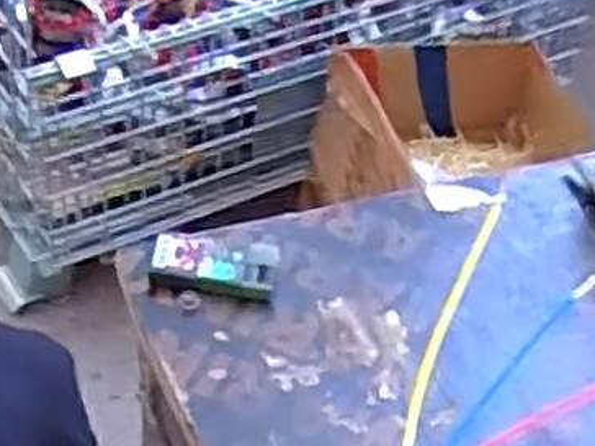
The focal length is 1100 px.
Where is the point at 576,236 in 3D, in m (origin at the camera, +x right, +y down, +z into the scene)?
(0.162, 0.008, 0.659)

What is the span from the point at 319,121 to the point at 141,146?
22.9 centimetres

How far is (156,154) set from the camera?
4.110 feet

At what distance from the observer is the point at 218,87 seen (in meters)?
1.257

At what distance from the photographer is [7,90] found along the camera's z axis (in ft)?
4.248

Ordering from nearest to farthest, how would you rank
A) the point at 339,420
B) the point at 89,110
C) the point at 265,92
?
the point at 339,420 → the point at 89,110 → the point at 265,92

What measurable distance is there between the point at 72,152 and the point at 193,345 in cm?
68.1

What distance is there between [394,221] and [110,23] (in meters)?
0.887

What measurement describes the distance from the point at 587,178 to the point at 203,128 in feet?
2.135

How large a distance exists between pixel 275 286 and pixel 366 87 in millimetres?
670

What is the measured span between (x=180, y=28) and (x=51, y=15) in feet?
1.059

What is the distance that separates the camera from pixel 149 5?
4.651 feet

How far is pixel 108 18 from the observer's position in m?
1.447

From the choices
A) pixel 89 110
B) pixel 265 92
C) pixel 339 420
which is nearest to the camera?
pixel 339 420

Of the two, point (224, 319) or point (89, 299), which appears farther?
point (89, 299)

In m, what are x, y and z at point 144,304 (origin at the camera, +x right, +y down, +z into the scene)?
(-0.082, 0.044, 0.584)

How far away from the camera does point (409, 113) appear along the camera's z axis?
1294mm

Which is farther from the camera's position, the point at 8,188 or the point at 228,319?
the point at 8,188

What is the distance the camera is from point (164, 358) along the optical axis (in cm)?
56.0

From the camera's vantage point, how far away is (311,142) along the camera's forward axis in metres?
1.345

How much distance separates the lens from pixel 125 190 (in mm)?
1253

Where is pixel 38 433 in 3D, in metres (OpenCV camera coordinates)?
(-0.128, 0.104, 0.532)

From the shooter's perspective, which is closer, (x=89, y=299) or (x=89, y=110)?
(x=89, y=110)
